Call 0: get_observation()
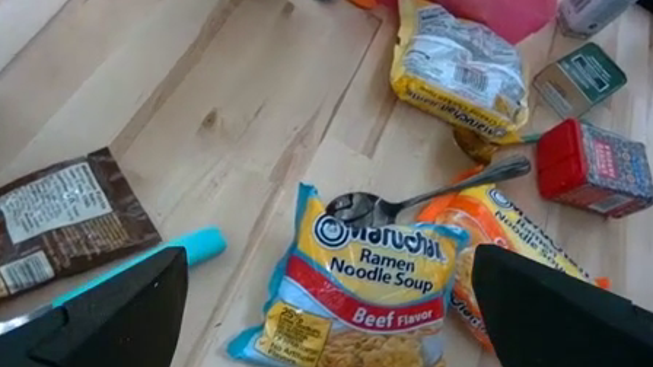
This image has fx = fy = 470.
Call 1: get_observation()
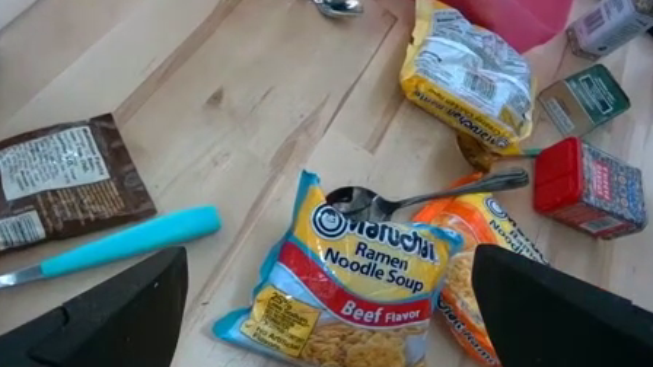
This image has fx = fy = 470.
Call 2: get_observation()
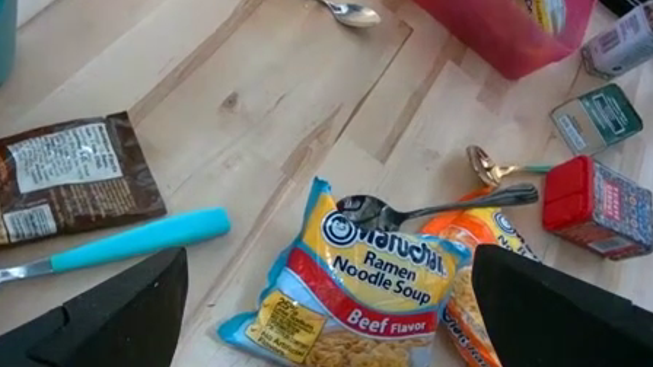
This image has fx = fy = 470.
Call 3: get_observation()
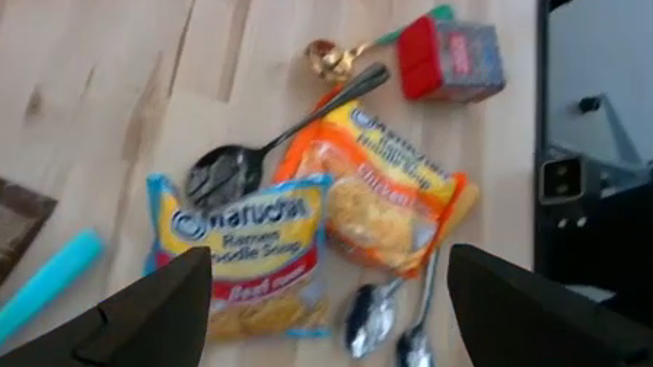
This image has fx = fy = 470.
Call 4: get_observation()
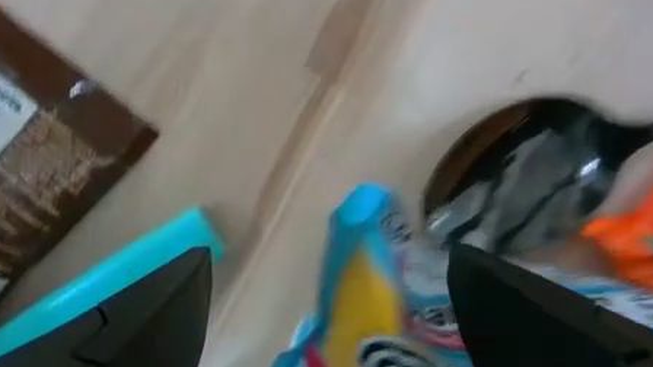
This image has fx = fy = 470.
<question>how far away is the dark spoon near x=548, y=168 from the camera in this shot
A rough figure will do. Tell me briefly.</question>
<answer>Roughly 0.14 meters from the viewpoint.</answer>
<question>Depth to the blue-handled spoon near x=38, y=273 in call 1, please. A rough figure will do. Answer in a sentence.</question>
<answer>I'd estimate 0.25 meters.</answer>
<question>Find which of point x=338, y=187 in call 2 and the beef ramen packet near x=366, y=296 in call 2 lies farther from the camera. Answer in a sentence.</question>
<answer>That's point x=338, y=187 in call 2.</answer>
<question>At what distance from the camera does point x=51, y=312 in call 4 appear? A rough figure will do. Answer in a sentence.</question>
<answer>The camera is 0.14 meters from point x=51, y=312 in call 4.</answer>
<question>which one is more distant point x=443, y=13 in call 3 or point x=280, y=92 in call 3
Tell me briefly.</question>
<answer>Point x=443, y=13 in call 3, I'd say.</answer>
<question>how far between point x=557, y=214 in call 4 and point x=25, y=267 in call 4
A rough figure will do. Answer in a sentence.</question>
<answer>That's roughly 0.16 meters.</answer>
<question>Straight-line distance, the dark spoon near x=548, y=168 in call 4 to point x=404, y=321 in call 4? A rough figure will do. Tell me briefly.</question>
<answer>Estimated: 0.07 meters.</answer>
